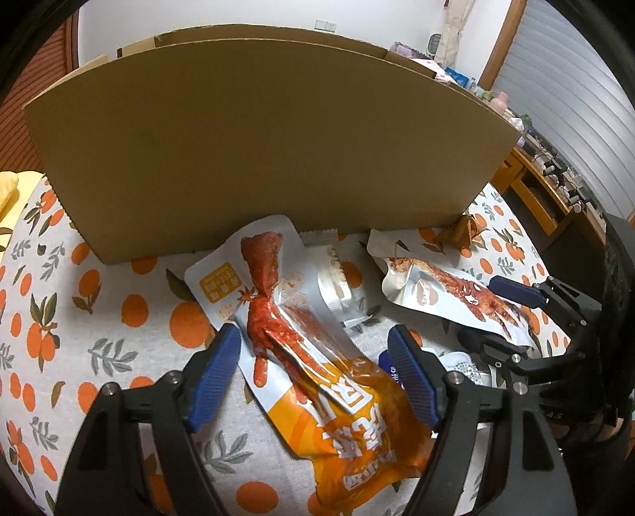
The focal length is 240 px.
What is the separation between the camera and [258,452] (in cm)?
9.2

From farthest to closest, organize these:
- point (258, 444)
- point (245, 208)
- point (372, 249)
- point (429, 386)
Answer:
point (372, 249), point (245, 208), point (258, 444), point (429, 386)

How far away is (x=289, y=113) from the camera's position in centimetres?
8.4

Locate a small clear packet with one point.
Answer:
[341, 286]

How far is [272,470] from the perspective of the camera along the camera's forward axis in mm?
87

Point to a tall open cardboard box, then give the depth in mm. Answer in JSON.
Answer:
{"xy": [270, 151], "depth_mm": 99}

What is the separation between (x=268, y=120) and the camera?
8.5cm

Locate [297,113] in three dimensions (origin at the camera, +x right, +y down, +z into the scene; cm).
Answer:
(-0.7, -6.0, 8.5)

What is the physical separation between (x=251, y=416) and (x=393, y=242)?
0.158m

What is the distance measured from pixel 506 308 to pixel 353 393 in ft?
0.482

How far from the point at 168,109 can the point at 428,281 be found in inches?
6.40

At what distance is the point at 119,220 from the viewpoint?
0.324ft

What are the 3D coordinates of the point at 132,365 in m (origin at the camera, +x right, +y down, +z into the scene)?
(-0.101, 0.056, 0.098)

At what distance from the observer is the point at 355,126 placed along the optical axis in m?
0.097

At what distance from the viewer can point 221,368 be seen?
0.090 meters

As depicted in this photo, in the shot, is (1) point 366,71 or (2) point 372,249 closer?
(1) point 366,71

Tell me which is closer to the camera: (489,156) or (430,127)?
(430,127)

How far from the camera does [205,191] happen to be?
107 millimetres

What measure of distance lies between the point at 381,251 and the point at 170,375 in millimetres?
157
